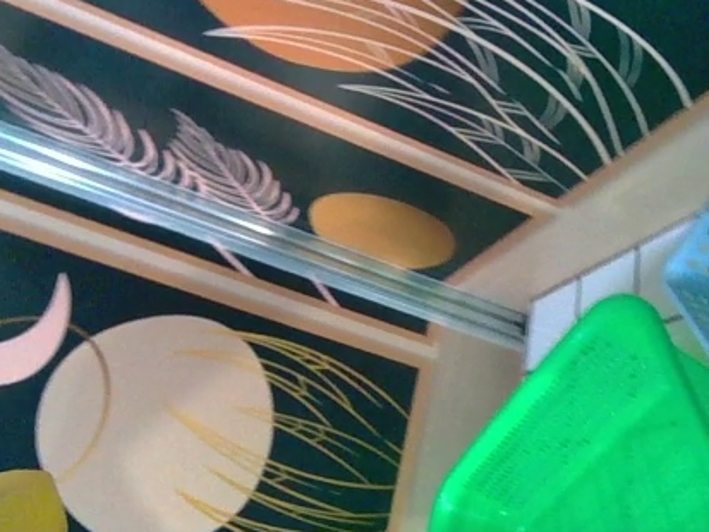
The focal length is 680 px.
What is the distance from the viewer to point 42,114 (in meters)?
0.739

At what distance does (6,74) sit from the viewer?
687 mm

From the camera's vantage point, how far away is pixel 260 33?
1.811ft

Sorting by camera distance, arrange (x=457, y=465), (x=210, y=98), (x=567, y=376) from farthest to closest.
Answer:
(x=457, y=465) > (x=210, y=98) > (x=567, y=376)

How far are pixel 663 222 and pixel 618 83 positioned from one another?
0.204 metres

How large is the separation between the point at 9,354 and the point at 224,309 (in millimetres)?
234

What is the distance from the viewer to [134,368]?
0.771 metres

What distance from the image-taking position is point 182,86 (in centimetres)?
64.1

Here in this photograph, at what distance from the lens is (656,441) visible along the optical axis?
1.895ft

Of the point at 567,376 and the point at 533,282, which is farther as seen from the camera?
the point at 533,282

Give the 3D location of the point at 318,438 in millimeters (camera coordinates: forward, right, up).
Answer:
(814, -42, -205)

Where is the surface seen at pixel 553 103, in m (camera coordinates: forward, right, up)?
(0.545, 0.163, 0.132)

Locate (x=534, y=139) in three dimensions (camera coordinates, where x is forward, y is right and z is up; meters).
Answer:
(0.593, 0.160, 0.112)

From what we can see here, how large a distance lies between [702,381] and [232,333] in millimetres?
517

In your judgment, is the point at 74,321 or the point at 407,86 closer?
the point at 407,86

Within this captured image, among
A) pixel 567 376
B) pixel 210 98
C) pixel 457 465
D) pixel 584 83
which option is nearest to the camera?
pixel 584 83

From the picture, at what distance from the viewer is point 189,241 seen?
838 mm

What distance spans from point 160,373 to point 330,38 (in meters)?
0.436

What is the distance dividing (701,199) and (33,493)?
2.103 feet

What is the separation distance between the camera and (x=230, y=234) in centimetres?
84.1

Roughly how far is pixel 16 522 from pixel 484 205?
65.3cm

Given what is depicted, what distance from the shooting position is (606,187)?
630 millimetres

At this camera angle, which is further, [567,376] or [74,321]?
[74,321]
